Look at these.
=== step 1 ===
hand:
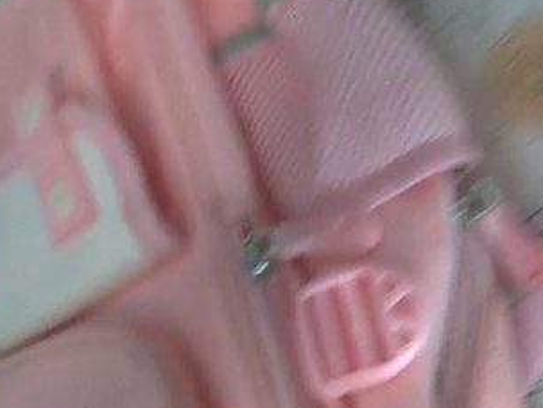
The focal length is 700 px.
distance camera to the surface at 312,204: 210mm
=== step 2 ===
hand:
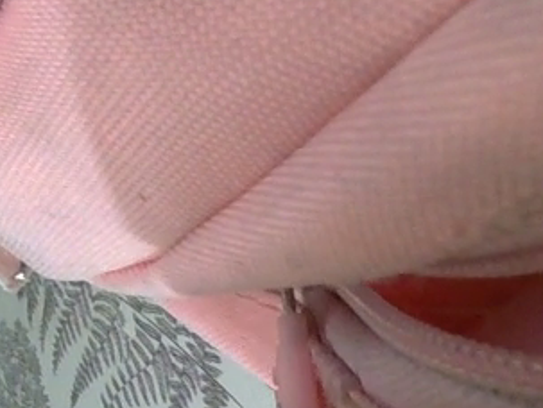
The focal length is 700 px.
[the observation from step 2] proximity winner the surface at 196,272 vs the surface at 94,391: the surface at 196,272
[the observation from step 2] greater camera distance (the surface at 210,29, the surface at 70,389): the surface at 70,389
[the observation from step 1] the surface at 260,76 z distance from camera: 231mm
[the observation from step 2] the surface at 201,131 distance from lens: 73mm
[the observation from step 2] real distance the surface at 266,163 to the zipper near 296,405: 32mm
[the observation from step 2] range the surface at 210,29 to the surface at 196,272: 30mm
